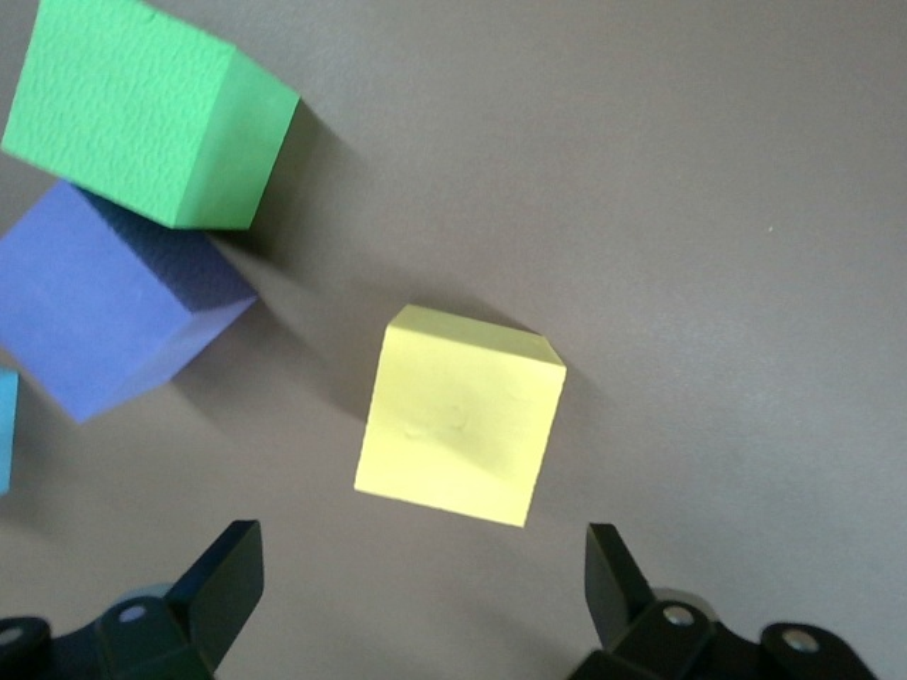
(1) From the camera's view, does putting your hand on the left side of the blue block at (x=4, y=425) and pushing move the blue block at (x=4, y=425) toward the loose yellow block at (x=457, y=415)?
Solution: Yes
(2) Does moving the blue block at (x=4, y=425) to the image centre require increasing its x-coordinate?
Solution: Yes
